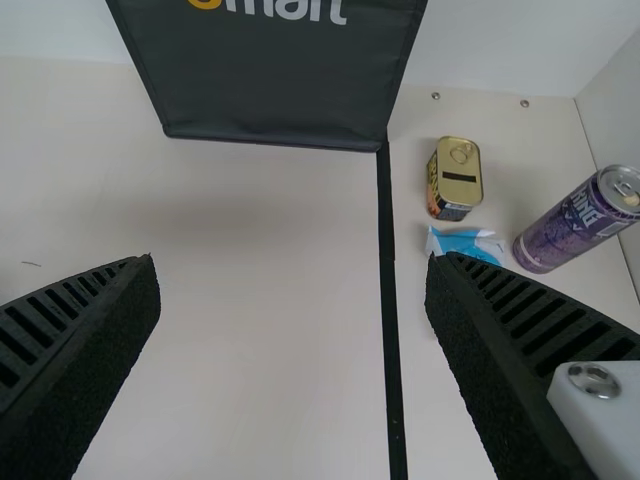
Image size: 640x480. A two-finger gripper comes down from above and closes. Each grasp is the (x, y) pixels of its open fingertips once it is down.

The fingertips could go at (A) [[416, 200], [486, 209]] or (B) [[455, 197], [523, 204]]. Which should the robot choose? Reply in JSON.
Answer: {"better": "A", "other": "finger_hits_object"}

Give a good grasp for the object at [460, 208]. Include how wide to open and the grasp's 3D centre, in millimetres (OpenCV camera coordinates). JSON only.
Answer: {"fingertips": [[420, 201], [482, 207]], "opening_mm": 79, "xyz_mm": [164, -44, 491]}

